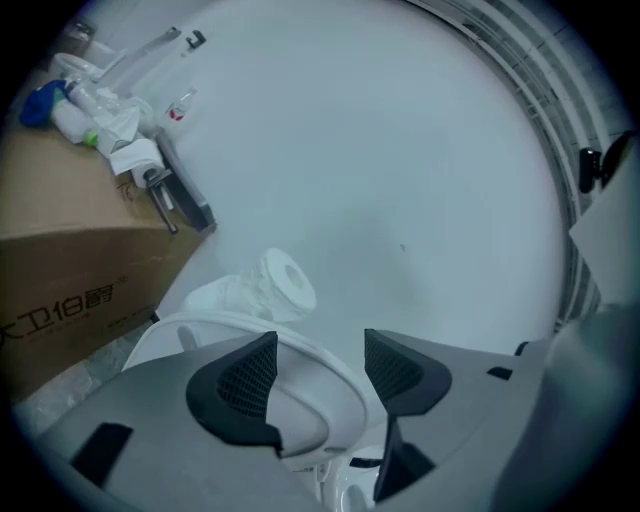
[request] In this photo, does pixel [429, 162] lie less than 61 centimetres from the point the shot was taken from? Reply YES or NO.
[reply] YES
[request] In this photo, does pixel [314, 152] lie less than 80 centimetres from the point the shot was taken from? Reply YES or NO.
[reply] YES
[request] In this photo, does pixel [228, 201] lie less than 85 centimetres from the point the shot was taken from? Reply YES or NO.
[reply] YES
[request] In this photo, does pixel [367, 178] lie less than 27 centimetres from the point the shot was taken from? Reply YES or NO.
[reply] NO
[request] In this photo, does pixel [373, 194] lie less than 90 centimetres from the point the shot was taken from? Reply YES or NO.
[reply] YES
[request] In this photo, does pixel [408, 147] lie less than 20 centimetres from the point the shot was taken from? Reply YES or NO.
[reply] NO
